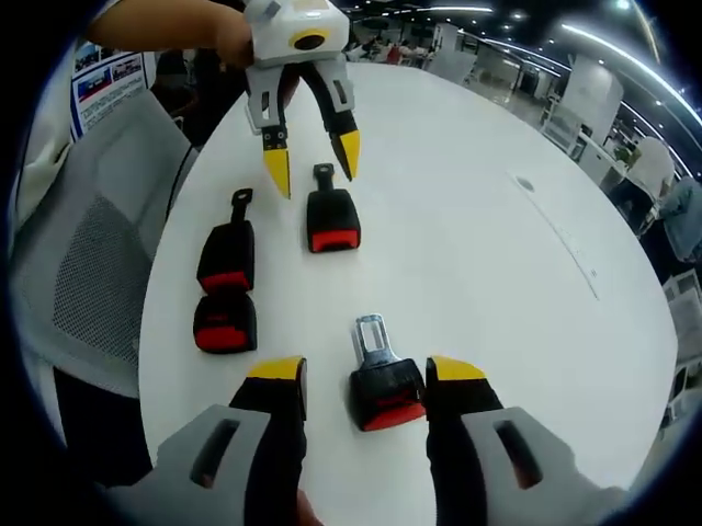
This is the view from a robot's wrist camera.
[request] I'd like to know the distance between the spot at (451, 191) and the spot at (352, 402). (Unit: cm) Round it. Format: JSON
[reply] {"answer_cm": 31}
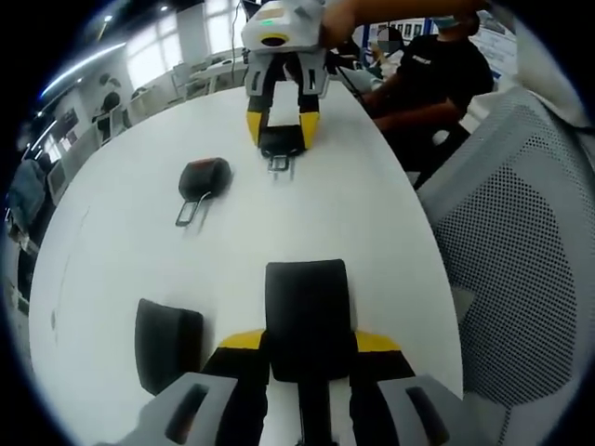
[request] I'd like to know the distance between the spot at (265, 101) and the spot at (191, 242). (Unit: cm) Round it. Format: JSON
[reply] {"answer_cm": 19}
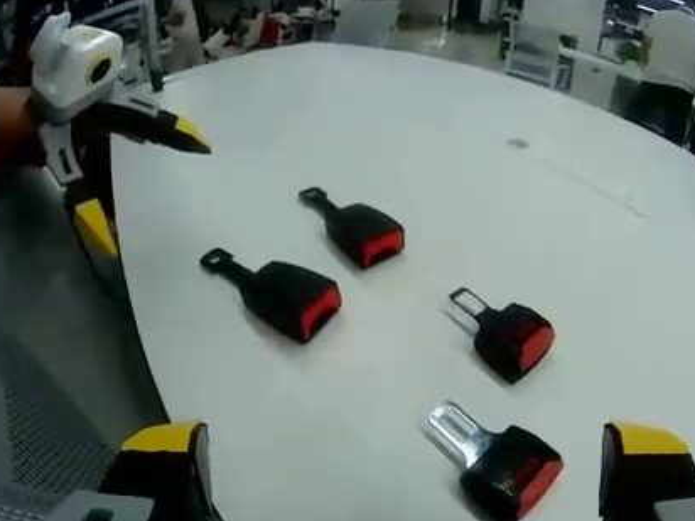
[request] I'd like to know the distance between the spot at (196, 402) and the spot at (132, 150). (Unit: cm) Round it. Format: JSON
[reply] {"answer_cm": 67}
